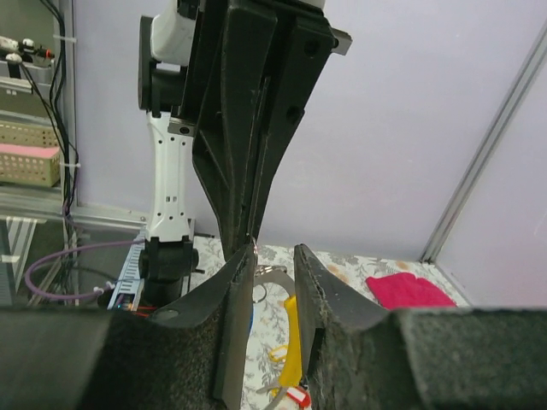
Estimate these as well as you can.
Need the farther of pixel 394,170 and pixel 49,294 from the camera. Reply in plain English.

Between pixel 394,170 and pixel 49,294, the one lying at greater depth is pixel 394,170.

does pixel 18,67 sit further than 29 centimeters away from the lens
Answer yes or no.

yes

How far away from the viewer does pixel 296,91 sit? Answer in cm. Reply in plain English.

The camera sees pixel 296,91 at a depth of 16.7 centimeters.

I'd like the distance from the camera to pixel 118,171. Answer in cm. Reply in plain English.

Along the camera's viewing axis, pixel 118,171 is 78.6 centimeters out.

For this image, determine the depth of pixel 79,187. Answer in cm. Reply in plain English.

The depth of pixel 79,187 is 79.0 centimeters.

Now find how far pixel 49,294 is from pixel 162,54. Answer in cm. Reply in plain English.

The actual distance between pixel 162,54 and pixel 49,294 is close to 42.6 centimeters.

So how far is pixel 118,171 from pixel 296,91? Answer in cm. Reply in plain English.

Taking depth into account, pixel 118,171 and pixel 296,91 are 72.8 centimeters apart.

